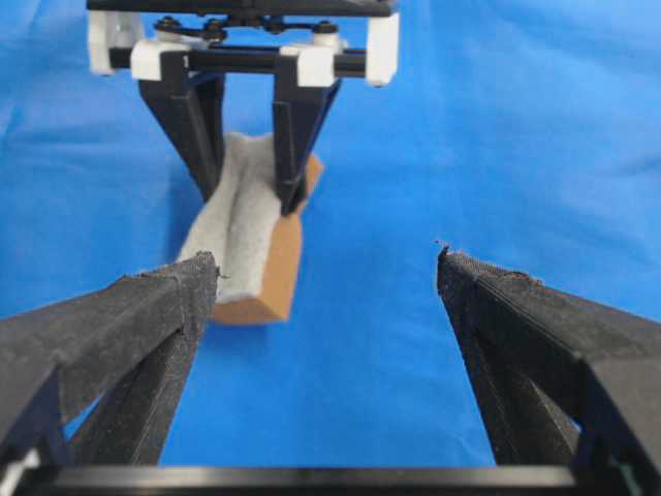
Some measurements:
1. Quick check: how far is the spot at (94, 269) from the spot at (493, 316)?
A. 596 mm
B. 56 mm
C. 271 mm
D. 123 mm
C. 271 mm
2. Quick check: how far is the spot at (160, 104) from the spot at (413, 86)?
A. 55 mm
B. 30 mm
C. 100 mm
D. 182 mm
D. 182 mm
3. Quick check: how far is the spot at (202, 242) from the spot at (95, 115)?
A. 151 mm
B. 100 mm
A. 151 mm
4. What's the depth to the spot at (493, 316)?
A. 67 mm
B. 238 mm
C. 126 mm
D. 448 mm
C. 126 mm
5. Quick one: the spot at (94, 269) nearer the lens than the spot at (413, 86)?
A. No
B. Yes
B. Yes
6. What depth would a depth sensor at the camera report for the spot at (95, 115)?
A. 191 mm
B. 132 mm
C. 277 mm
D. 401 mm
D. 401 mm
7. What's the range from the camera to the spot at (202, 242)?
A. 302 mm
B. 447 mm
A. 302 mm
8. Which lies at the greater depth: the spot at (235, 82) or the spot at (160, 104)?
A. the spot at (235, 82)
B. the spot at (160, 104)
A. the spot at (235, 82)
